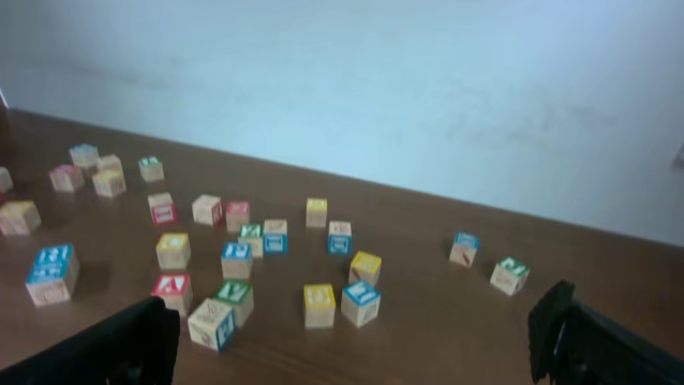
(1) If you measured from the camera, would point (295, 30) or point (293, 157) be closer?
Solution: Point (295, 30).
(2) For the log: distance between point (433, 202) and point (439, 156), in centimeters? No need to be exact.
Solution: 8 cm.
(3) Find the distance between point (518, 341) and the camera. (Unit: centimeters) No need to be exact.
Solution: 38 cm.
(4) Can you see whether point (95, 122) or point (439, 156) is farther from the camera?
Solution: Point (95, 122).
